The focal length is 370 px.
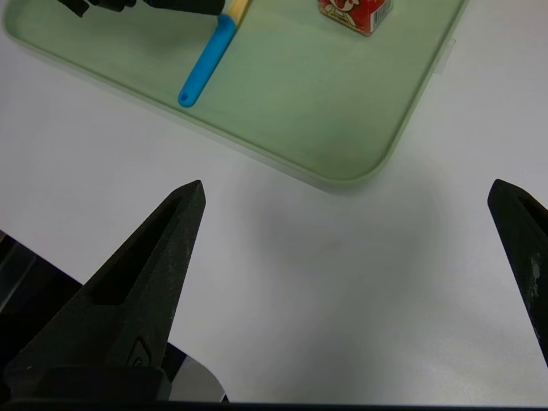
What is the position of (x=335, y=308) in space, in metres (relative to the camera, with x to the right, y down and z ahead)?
(0.040, 0.066, 0.233)

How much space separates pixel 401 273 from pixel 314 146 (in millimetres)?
105

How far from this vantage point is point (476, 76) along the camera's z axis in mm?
244

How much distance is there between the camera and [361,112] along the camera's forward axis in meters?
0.26

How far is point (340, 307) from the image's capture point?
0.23m

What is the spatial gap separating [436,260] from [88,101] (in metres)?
0.30

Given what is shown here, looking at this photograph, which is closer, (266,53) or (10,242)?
(266,53)

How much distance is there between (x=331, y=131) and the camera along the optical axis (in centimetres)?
26.1

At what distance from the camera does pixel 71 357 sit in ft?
0.22

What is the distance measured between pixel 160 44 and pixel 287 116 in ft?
0.44

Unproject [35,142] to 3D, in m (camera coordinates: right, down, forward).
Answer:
(-0.199, -0.053, 0.333)

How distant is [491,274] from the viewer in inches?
8.35

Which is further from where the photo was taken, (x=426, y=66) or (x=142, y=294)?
(x=426, y=66)

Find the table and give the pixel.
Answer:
[315, 285]

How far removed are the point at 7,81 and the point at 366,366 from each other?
0.39 metres

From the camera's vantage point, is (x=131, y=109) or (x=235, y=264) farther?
(x=131, y=109)

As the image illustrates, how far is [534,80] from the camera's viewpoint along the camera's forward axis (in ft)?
0.76

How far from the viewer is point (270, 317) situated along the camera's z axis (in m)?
0.24
